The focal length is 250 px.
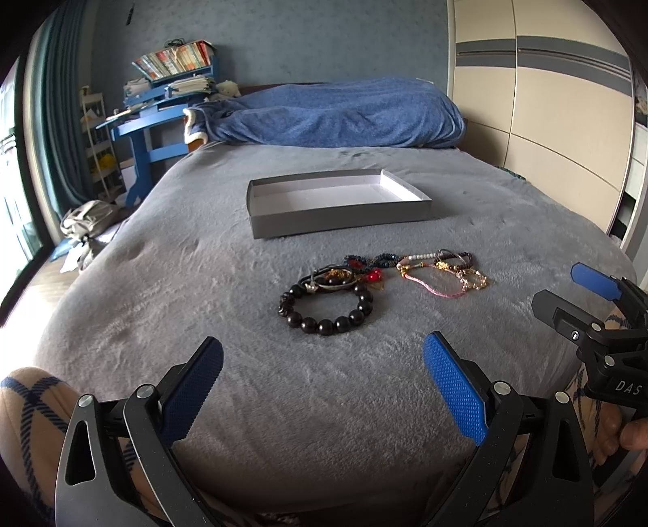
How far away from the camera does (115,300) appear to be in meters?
0.23

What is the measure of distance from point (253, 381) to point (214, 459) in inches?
2.77

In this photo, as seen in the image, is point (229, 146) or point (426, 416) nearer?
point (426, 416)

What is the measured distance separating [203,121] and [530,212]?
50.80 inches

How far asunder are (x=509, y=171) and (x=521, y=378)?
60.98 inches

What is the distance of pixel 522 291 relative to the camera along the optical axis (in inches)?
9.68

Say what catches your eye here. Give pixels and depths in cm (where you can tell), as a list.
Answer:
- black bead bracelet (326, 326)
- pink cord bracelet (446, 293)
- grey blanket (203, 308): 23.4 cm
- rumpled blue duvet (344, 114): 102.5 cm
- plaid sleeve (24, 405)
- gold chain (474, 280)

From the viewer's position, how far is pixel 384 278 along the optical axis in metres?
0.28

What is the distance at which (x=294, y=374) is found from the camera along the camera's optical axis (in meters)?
0.18

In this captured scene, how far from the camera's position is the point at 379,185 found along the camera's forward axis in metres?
0.53

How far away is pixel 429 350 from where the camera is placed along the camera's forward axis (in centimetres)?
10.6

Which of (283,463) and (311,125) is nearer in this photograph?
(283,463)

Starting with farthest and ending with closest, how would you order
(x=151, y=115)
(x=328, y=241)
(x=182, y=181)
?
(x=151, y=115)
(x=182, y=181)
(x=328, y=241)

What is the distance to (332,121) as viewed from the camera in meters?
1.02

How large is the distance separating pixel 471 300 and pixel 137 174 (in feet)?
7.00

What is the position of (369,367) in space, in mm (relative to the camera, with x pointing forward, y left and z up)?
(184, -36, -78)

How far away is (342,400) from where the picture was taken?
16.1 centimetres

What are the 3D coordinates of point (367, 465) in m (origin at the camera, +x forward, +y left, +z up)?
(0.123, -0.028, -0.128)
